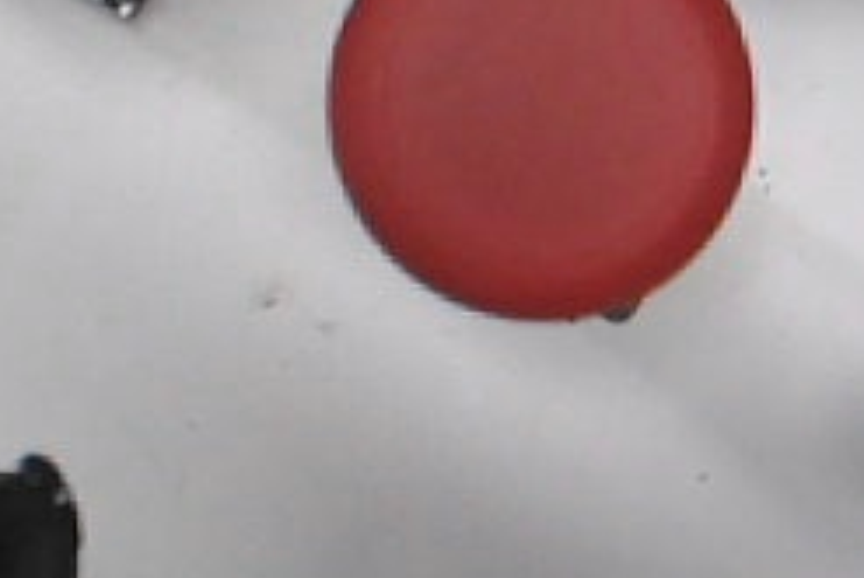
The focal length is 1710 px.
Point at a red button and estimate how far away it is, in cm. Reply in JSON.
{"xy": [540, 92], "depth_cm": 15.1}
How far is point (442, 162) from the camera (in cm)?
14.9
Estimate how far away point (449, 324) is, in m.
0.222
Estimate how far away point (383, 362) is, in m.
0.221
